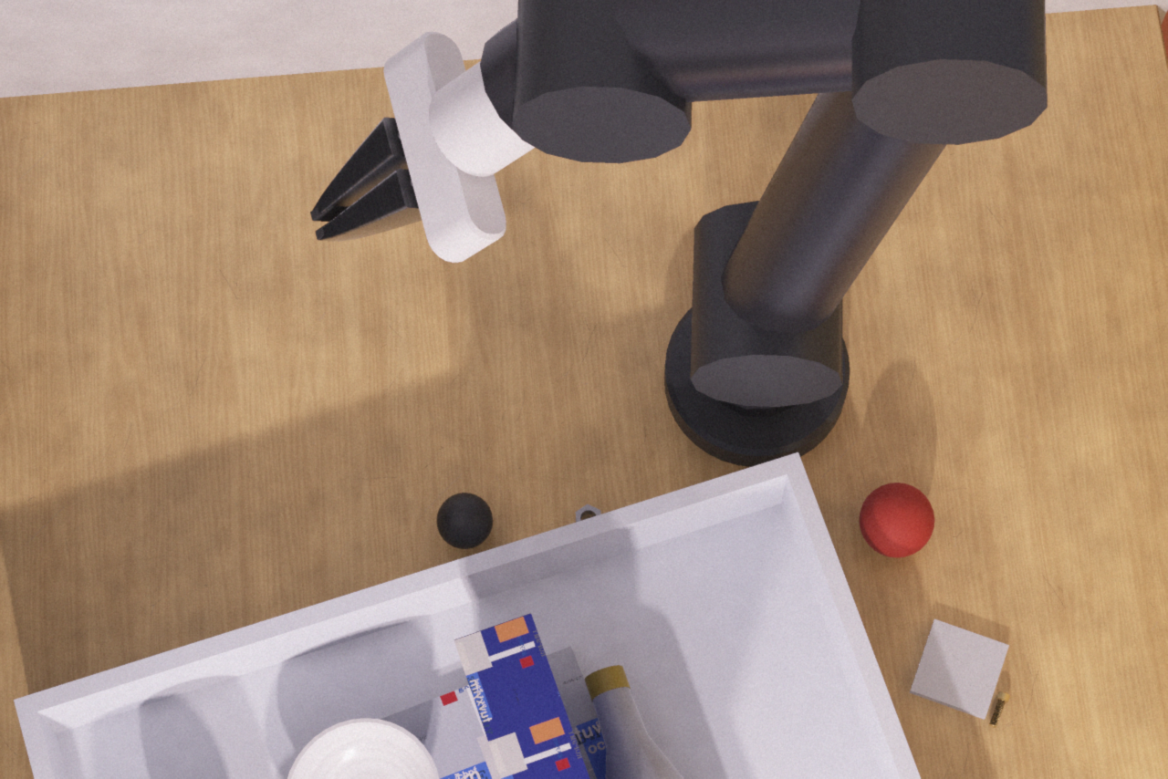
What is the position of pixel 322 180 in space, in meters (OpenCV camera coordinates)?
(-0.210, -0.168, 2.167)

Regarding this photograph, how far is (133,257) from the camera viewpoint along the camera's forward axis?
214.5cm

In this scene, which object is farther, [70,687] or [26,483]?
[26,483]

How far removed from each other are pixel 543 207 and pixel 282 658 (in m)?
0.42

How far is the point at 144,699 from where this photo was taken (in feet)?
6.57

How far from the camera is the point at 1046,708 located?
6.618ft

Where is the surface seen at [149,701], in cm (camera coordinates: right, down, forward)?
(-32.4, 23.3, 201.3)

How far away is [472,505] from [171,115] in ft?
1.40

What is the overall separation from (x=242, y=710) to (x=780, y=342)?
495 millimetres

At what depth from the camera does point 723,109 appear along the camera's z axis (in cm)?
218.7

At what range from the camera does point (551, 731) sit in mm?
1834

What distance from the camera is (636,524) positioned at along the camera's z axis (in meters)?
2.00

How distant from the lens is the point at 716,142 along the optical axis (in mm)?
2177

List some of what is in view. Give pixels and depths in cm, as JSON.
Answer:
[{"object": "ball", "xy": [464, 521], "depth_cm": 202.5}, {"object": "bolt", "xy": [998, 708], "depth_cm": 201.0}]

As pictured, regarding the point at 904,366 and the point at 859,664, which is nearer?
the point at 859,664

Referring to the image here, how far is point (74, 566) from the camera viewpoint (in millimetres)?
2058

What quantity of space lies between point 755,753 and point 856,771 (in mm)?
76
